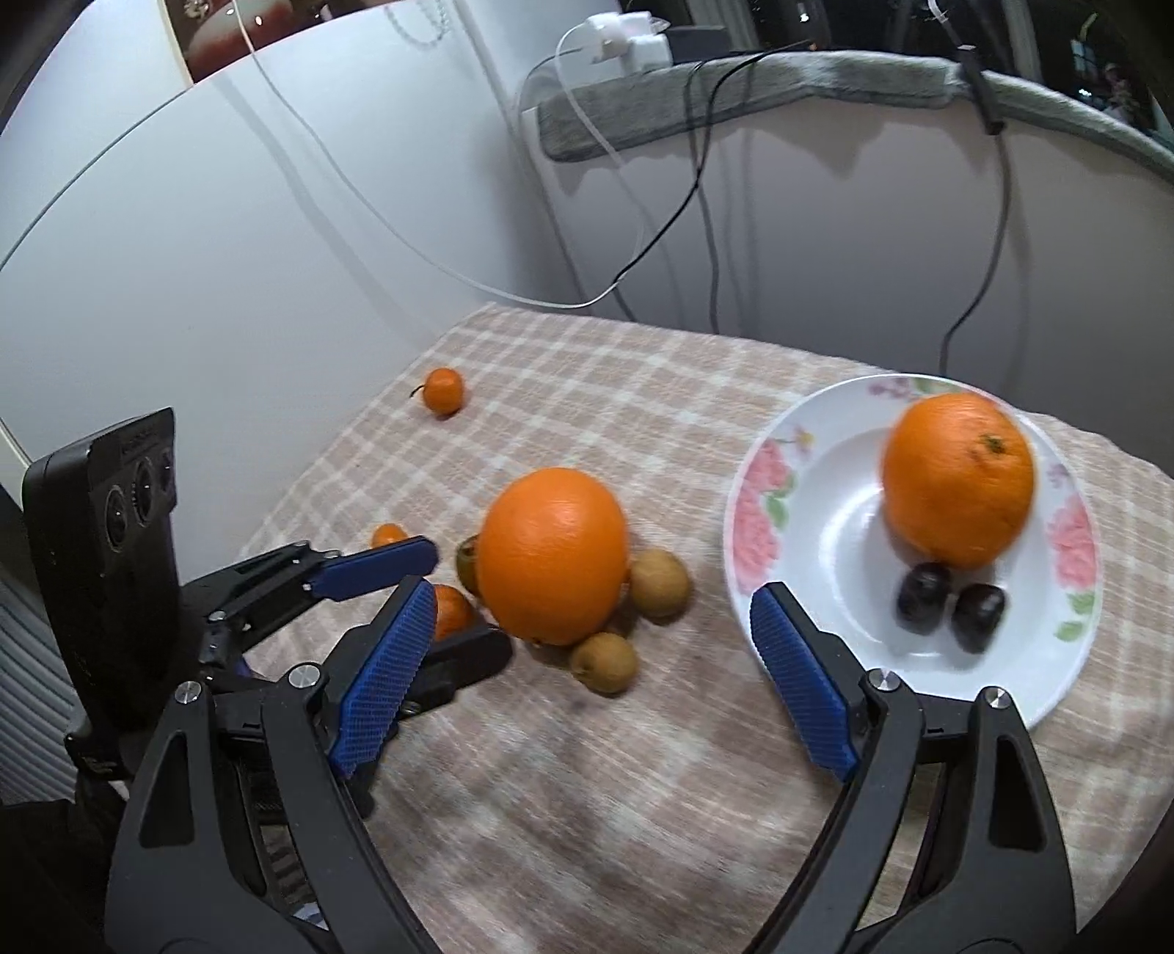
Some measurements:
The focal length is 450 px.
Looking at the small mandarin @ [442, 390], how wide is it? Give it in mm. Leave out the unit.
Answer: 38
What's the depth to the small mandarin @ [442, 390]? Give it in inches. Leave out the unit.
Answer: 13.2
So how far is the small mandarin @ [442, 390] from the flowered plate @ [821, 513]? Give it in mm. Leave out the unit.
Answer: 278
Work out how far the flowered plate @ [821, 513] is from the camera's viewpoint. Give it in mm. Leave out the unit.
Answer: 184
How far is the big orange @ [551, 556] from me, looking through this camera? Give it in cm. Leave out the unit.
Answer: 16.3
